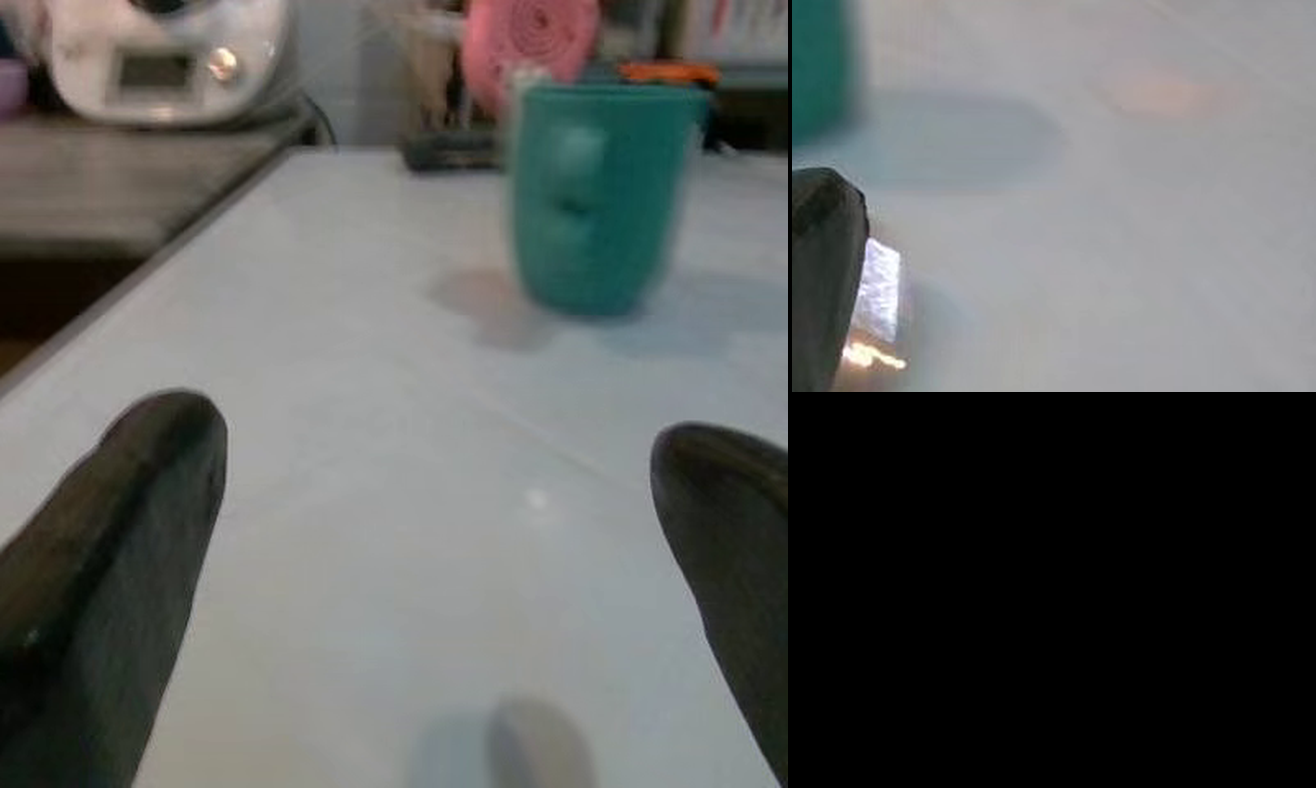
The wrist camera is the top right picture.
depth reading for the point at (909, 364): 20.5 centimetres
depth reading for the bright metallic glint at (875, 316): 21.4 centimetres
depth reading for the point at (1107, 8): 44.9 centimetres
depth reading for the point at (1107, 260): 24.5 centimetres
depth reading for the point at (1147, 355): 20.9 centimetres
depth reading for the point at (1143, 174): 29.0 centimetres
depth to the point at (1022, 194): 27.9 centimetres
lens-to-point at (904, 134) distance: 32.1 centimetres
